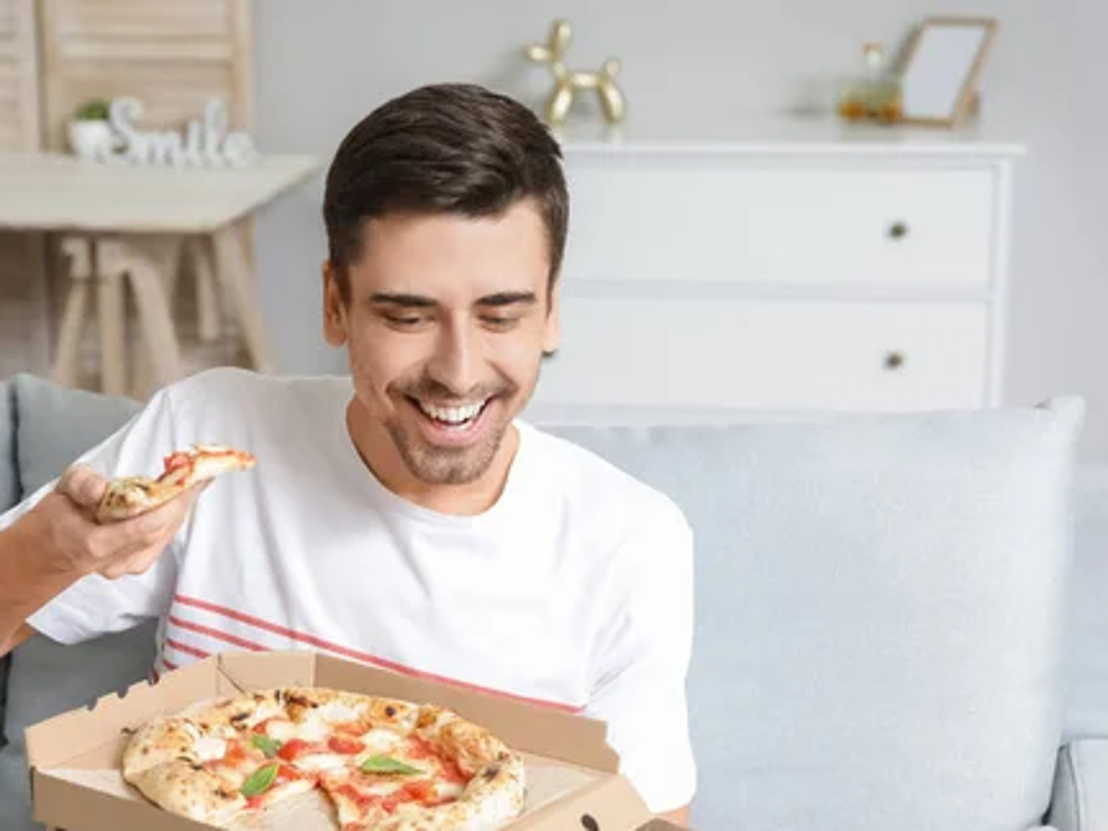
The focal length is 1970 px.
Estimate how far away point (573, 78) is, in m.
4.02
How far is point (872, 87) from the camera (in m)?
4.05
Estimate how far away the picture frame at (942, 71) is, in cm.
397.3
